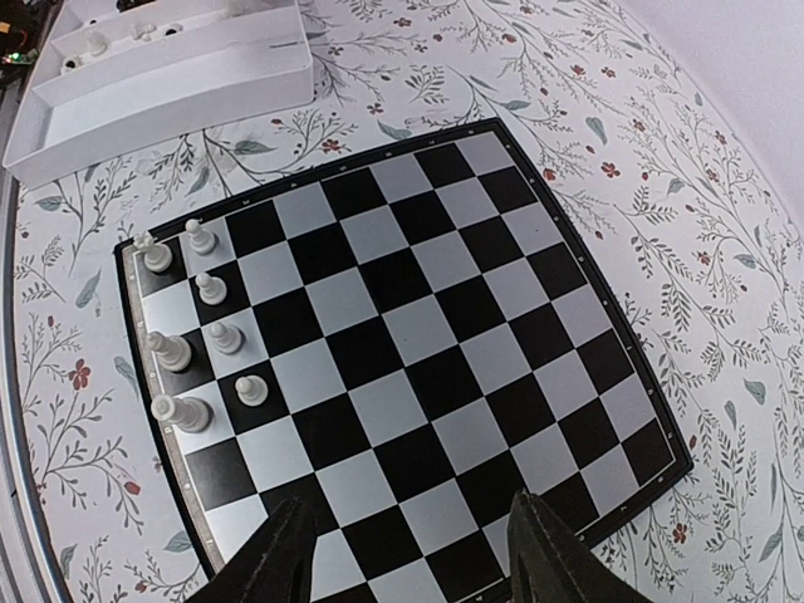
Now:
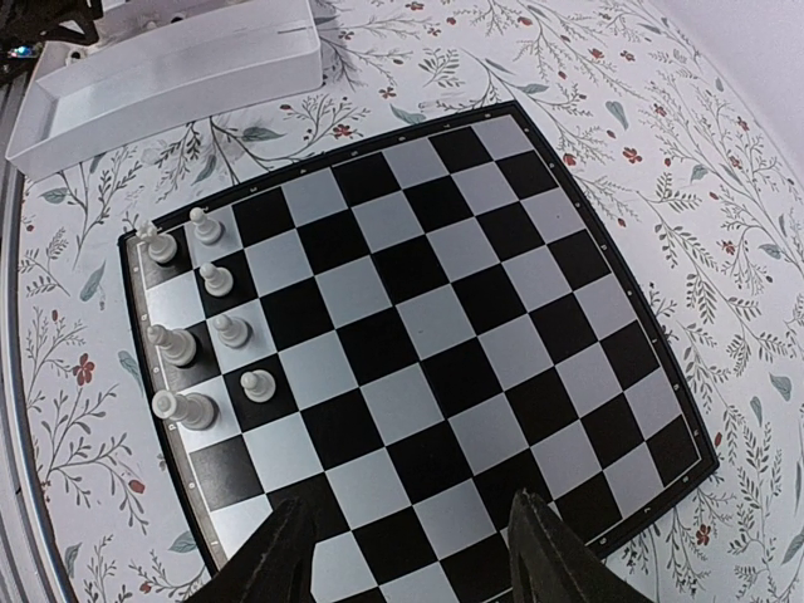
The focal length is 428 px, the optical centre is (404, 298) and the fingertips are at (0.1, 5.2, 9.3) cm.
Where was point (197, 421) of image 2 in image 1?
[193, 424]
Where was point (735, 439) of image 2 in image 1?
[710, 441]
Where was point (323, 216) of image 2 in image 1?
[313, 228]
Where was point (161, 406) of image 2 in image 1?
[160, 409]
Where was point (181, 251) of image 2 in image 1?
[176, 261]
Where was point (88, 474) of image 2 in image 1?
[84, 476]
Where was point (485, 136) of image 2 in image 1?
[468, 152]
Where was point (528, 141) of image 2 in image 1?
[509, 157]
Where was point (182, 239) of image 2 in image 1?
[177, 249]
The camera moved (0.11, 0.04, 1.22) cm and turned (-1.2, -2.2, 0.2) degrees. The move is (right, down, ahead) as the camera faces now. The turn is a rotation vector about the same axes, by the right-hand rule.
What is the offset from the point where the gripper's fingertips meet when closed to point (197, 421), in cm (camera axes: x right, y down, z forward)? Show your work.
Match in image 1: (193, 424)
Lens distortion: too large to triangulate
Estimated depth ~ 18.4 cm
Right of the camera ~ -9.9 cm
Down from the camera ~ 5.9 cm
Offset = (right, down, depth) - fingertips = (-9.9, 5.9, 18.4) - (0.1, 5.2, 9.3) = (-10.0, 0.7, 9.1) cm
Between the fingers? no
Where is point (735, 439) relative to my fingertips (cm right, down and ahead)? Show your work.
Match in image 1: (710, 441)
Lens distortion: too large to triangulate
Estimated depth ~ 22.0 cm
Right of the camera ~ 22.5 cm
Down from the camera ~ 9.5 cm
Offset = (right, down, depth) - fingertips = (22.5, 9.5, 22.0) - (0.1, 5.2, 9.3) = (22.4, 4.3, 12.7) cm
Between the fingers? no
